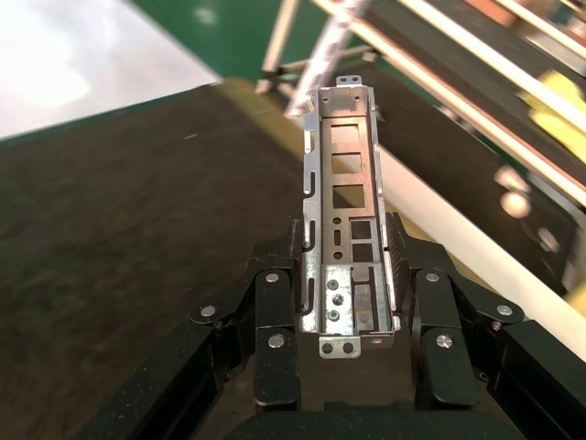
Q1. Report the depth value at the spot at pixel (360, 282). A rough figure will do.
A1. 15 cm

Q2. What's the distance from my viewpoint to the spot at pixel (133, 289)? A rough figure will do.
A2. 28 cm

Q3. In terms of distance from the camera, does the spot at pixel (459, 178) exceed the rough dark mat near (69, 230)? (yes/no)
A3. yes

Q4. For this photo, is the spot at pixel (135, 291) or the spot at pixel (216, 349) closer to the camera?
A4. the spot at pixel (216, 349)

Q5. How far is the spot at pixel (360, 282) located from the rough dark mat near (69, 230)? A rough figure will do.
A5. 23 cm

Q6. I'd like the distance from the camera to the spot at pixel (205, 71). A rough figure will do.
A6. 68 cm

Q7. Range to the spot at pixel (406, 87)? A rough figure will do.
A7. 156 cm

Q8. distance from the spot at pixel (406, 87) to the spot at pixel (135, 291)? A rough figure will do.
A8. 152 cm

